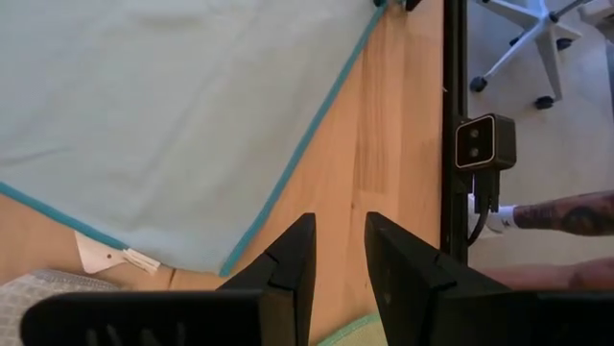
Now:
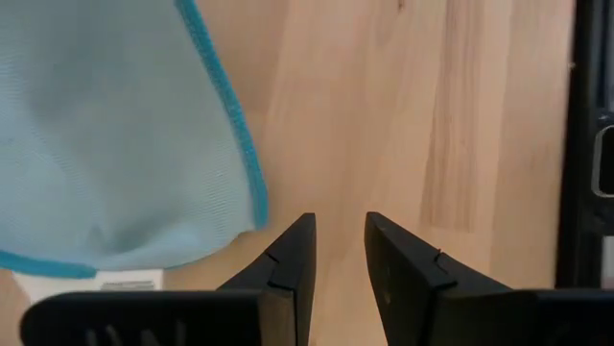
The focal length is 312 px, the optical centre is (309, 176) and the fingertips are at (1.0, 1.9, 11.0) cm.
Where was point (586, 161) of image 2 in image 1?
[452, 147]
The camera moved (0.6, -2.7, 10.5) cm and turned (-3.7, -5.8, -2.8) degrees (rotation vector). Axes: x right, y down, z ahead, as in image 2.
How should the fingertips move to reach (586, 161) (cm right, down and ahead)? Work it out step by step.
Same point in image 1: (452, 147)
Lens distortion: small
With the camera's turn undone = (452, 147) rotated by (3.7, 5.8, 2.8) degrees = (495, 133)
Parallax in x = 495 - 586 = -91 px
Pixels from centre = 495 - 309 = 186 px
Depth = (focal length * move right - pixels from centre * move ahead) / parallax = (312 * 0.6 - 186 * 10.5) / (-91) = (187.2 - 1953) / (-91) = -1765.8 / (-91) = 19.4 cm
Right of the camera ~ 17.5 cm
Down from the camera ~ -0.9 cm
Offset = (right, down, depth) - fingertips = (17.5, -0.9, 19.4) - (1.0, 1.9, 11.0) = (16.5, -2.8, 8.4) cm
Between the fingers? no
